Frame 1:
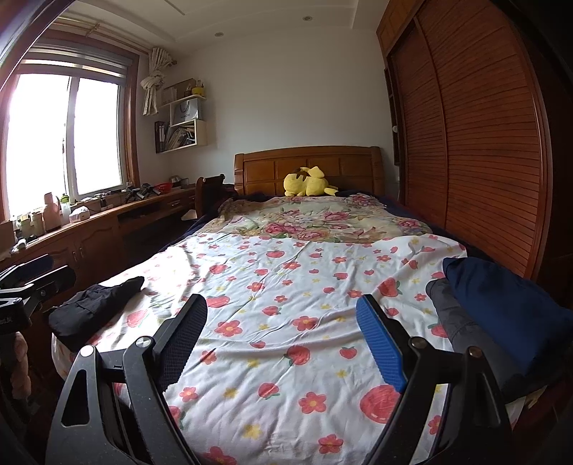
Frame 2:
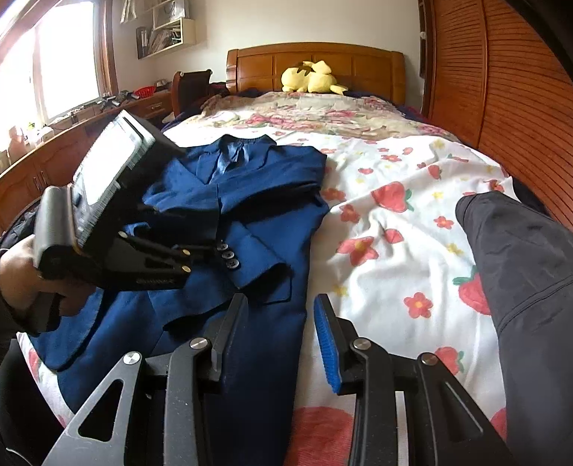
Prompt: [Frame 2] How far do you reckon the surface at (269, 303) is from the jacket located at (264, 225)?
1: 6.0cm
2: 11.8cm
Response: 2

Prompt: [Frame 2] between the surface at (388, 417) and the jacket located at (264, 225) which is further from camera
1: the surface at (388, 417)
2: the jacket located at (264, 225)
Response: 2

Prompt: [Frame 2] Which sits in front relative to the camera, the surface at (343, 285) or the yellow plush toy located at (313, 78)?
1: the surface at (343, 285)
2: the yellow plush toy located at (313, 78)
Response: 1

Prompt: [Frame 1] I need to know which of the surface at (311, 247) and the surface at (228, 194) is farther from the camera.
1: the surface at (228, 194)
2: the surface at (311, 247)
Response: 1

